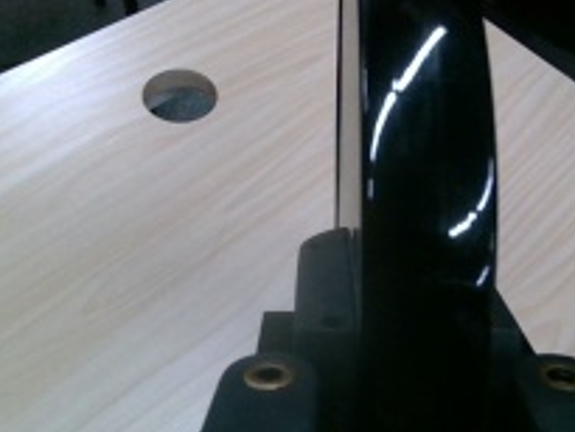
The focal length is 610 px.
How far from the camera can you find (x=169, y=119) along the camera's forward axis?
415 mm

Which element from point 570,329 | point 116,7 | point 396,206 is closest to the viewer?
point 396,206

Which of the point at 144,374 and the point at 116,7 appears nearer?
the point at 144,374

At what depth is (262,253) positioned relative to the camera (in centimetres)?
35.1

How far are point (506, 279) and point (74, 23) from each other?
1259 mm

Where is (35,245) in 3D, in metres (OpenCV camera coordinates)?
(-0.137, 0.016, 0.340)

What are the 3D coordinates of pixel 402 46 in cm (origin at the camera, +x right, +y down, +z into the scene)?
(1.2, -1.8, 6.4)

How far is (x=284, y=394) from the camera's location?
0.07 meters

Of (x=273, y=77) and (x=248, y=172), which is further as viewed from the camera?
(x=273, y=77)

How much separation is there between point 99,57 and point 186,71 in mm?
59

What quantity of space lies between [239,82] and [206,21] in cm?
6.7

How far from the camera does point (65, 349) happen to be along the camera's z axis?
0.31 meters

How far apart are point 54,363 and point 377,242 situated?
279 millimetres

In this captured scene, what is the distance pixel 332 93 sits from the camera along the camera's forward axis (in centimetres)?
43.2

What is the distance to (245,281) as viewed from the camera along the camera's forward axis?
0.34 meters

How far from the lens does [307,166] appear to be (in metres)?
0.39

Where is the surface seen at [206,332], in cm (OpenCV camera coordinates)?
(-4.2, 6.1, 32.1)

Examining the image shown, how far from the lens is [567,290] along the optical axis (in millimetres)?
359

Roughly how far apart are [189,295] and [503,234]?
197 millimetres

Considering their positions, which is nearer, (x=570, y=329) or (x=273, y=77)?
(x=570, y=329)

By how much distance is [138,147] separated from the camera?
1.267ft

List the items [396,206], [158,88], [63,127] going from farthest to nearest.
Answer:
[158,88] → [63,127] → [396,206]

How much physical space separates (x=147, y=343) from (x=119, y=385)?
0.082 feet
